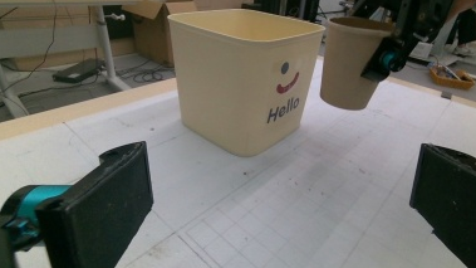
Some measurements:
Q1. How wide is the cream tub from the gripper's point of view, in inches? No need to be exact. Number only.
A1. 7

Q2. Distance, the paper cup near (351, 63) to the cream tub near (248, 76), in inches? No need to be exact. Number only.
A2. 4

